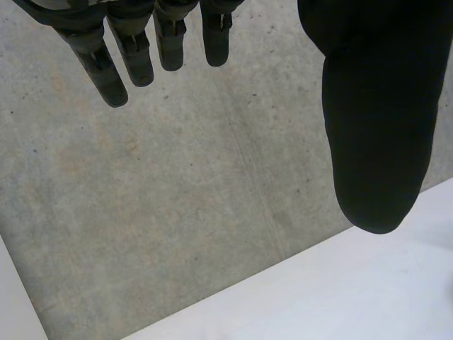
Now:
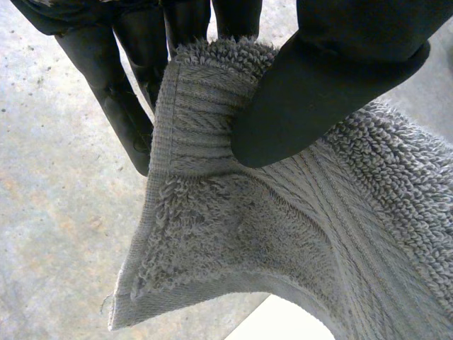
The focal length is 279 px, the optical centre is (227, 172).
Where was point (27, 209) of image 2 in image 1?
[71, 113]
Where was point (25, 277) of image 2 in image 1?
[59, 177]
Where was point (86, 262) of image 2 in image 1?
[115, 179]
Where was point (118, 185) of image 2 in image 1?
[160, 113]
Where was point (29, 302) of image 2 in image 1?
[58, 201]
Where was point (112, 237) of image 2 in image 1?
[143, 162]
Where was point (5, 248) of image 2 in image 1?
[46, 146]
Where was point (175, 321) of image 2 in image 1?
[185, 257]
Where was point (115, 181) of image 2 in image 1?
[158, 108]
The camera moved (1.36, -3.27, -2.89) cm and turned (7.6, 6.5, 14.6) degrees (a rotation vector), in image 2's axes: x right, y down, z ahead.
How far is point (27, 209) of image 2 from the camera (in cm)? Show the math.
Same point in image 1: (71, 113)
Lens distortion: small
Corrected for the turn = (71, 113) rotated by (-7.6, -6.5, -14.6) degrees = (23, 195)
Shift in y = 195 − 209 = -14 px
Pixels from centre = 195 − 172 = 23 px
Depth = (focal length × move down − pixels from centre × move ahead) / shift = (279 × (-3.27) − 23 × (-2.89)) / (-14) = (-912.33 − (-66.47)) / (-14) = -845.86 / (-14) = 60.4 cm
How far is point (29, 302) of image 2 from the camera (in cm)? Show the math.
Same point in image 1: (58, 201)
Lens distortion: small
Corrected for the turn = (58, 201) rotated by (-7.6, -6.5, -14.6) degrees = (24, 294)
Shift in y = 294 − 302 = -8 px, too small to triangulate
Depth ≈ 57.9 cm
